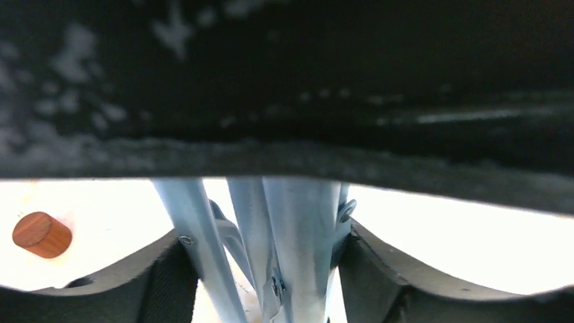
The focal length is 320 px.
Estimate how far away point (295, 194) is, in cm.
7.1
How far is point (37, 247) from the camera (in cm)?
24.1
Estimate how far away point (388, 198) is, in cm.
28.1
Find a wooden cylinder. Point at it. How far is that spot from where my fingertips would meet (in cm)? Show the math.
Where the fingertips would meet: pixel (270, 221), depth ≈ 14.9 cm
Wooden cylinder: pixel (42, 235), depth ≈ 24.0 cm
Ahead = object depth - fingertip depth = 24.0 - 14.9 = 9.1 cm
Right of the fingertips ≈ -17.2 cm
Down from the fingertips ≈ 2.2 cm
Straight-line distance = sqrt(ahead^2 + right^2 + down^2) = sqrt(9.1^2 + (-17.2)^2 + 2.2^2) = 19.6 cm
